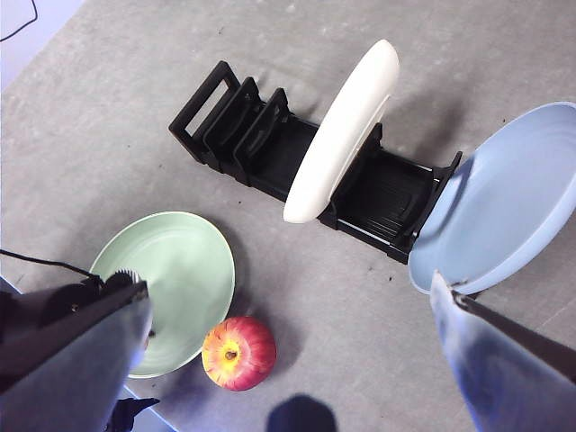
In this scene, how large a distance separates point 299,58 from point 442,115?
9.10 inches

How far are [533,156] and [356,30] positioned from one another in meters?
0.34

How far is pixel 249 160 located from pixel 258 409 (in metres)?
0.29

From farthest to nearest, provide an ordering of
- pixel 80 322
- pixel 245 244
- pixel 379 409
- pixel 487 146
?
pixel 245 244, pixel 487 146, pixel 379 409, pixel 80 322

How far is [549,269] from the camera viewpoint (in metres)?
0.41

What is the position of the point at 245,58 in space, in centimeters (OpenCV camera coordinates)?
(-7.8, -24.5, 63.7)

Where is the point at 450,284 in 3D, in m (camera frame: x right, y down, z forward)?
(0.135, 0.061, 0.355)

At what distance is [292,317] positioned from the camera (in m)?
0.46

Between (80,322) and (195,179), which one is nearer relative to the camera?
(80,322)

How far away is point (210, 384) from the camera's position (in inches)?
17.60

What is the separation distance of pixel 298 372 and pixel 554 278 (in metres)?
0.28

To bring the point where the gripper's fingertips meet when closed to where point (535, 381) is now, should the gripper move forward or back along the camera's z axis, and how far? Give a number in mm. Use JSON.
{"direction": "back", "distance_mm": 48}

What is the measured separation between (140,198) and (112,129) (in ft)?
0.48

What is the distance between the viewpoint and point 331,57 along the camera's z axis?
23.50 inches

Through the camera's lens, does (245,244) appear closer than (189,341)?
No

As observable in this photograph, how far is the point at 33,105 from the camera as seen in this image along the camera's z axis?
2.316 ft

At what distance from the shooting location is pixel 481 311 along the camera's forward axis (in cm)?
10.8

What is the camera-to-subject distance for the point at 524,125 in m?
0.40

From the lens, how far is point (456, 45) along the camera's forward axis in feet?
1.81

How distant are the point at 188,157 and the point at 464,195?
0.37m

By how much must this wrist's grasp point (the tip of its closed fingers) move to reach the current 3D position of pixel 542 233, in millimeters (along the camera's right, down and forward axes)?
(174, -13, 153)

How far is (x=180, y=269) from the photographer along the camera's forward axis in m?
0.51

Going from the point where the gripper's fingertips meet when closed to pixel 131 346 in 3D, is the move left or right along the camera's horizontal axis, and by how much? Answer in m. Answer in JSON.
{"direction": "left", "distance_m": 0.045}

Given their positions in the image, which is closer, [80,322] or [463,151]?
[80,322]

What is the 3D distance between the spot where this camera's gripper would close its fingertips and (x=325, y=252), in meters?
0.35

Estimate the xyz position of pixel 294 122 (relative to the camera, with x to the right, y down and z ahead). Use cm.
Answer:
(-0.1, -12.5, 55.0)

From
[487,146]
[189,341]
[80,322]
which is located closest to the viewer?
[80,322]
